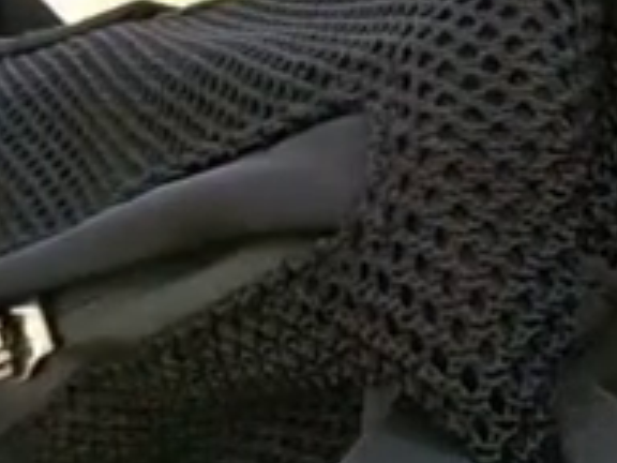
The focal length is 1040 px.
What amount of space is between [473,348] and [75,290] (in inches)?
2.35

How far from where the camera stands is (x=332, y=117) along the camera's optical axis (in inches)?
4.39

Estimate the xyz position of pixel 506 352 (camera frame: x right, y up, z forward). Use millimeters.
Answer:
(18, -11, 91)

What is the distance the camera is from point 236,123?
122mm

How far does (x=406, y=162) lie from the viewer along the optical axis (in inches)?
3.97

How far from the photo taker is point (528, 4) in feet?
0.327

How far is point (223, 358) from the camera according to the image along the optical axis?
115mm

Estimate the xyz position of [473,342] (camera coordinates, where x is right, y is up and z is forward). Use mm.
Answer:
(15, -10, 92)

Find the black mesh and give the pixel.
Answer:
[496, 429]

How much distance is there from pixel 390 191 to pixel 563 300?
0.020 m

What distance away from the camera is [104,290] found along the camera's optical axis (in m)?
0.129

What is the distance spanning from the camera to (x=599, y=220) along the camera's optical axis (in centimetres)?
9.4

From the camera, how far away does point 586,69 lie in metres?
0.097
